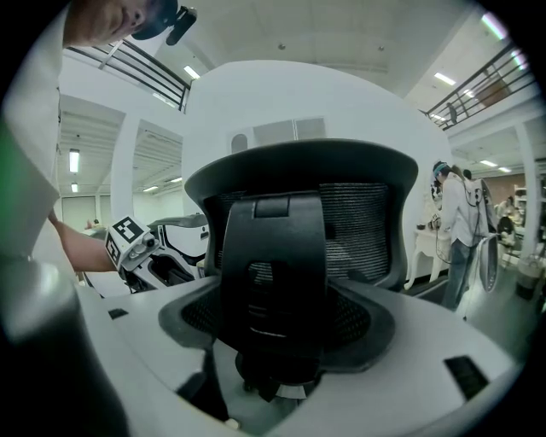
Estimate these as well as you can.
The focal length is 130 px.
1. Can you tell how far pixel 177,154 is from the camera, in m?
That's 2.600 m.
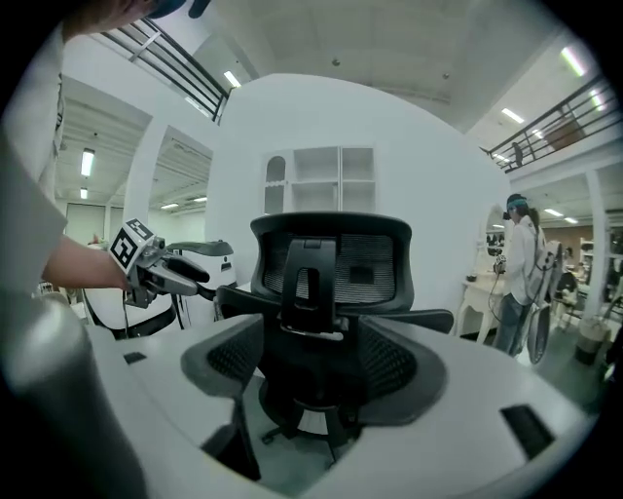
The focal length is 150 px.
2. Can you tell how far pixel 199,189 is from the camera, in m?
That's 3.345 m.
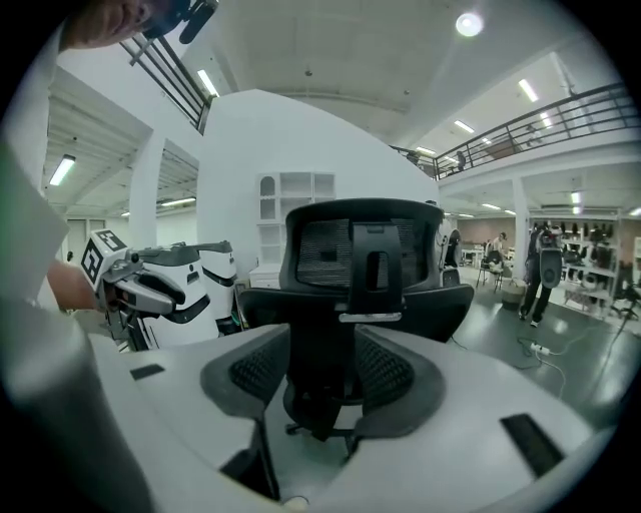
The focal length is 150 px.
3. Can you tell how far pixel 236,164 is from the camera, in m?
That's 1.796 m.
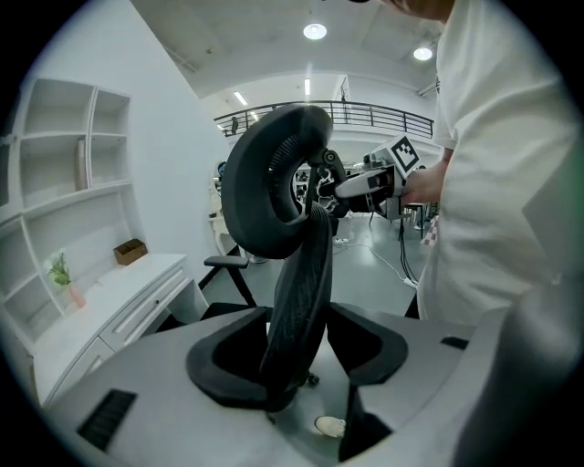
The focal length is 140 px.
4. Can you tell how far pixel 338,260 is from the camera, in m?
That's 2.025 m.
